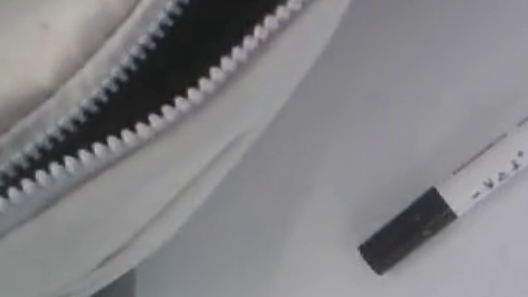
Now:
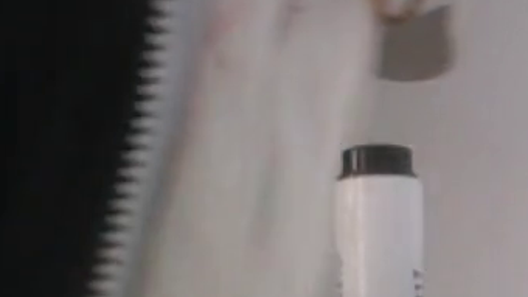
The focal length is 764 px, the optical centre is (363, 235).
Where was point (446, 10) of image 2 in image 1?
out of view
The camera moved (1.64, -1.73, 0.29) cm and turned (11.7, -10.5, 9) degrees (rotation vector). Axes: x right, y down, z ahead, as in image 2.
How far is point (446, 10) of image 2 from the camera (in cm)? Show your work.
Same point in image 1: out of view, so can't triangulate
Estimated depth ≈ 27.9 cm
